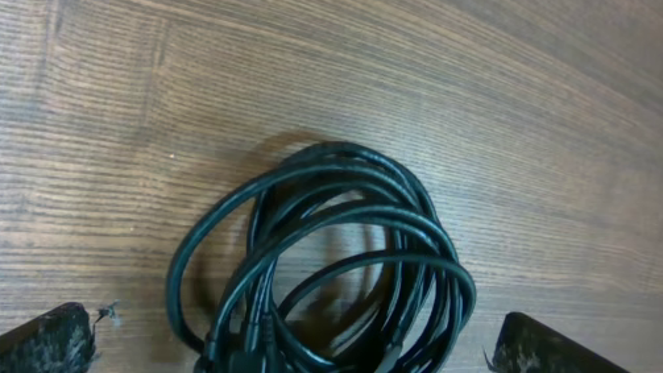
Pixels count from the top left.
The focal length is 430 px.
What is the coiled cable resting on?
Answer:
A brown wooden surface
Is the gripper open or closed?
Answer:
Open
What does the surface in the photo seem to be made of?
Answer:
Wood, or something wood-grained
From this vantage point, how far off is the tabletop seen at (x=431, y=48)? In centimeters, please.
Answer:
23.1 centimetres.
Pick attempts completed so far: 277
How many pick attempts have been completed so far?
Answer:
277 pick attempts
